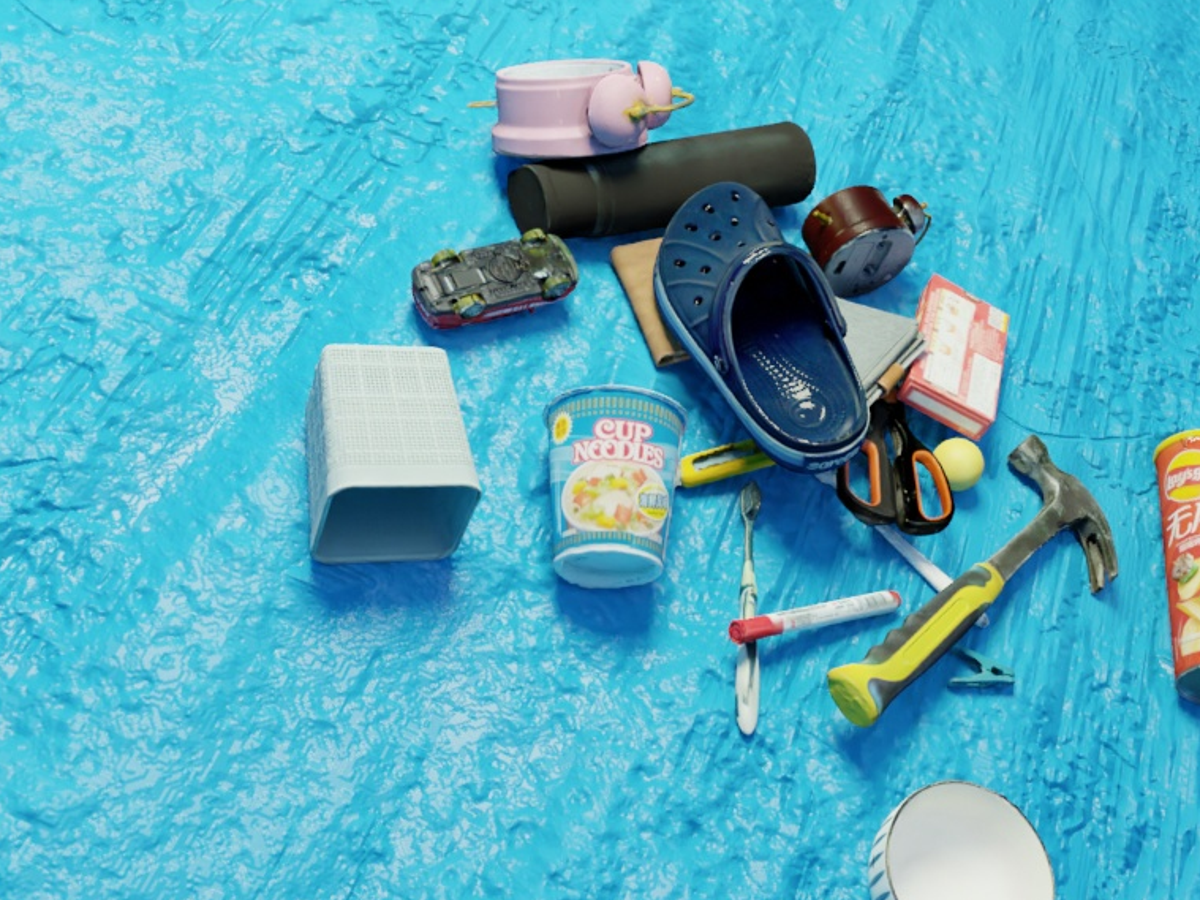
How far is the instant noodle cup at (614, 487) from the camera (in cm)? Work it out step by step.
Edge pixels: (611, 385), (611, 589)
True size across the line of sight ≈ 13.3 cm
Apparent size = 589 - 385 = 204 px
Focal length ≈ 1450 px
Depth = focal length × true size / apparent size = 1450 × 13.3 / 204 = 94.5 cm
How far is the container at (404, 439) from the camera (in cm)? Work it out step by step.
Edge pixels: (393, 345), (393, 561)
True size across the line of sight ≈ 13.3 cm
Apparent size = 561 - 345 = 216 px
Depth = focal length × true size / apparent size = 1450 × 13.3 / 216 = 89.3 cm
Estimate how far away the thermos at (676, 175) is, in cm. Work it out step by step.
Edge pixels: (509, 210), (815, 159)
True size across the line of sight ≈ 24.1 cm
Apparent size = √((815 - 509)² + (210 - 159)²) = 310 px
Depth = focal length × true size / apparent size = 1450 × 24.1 / 310 = 112.7 cm
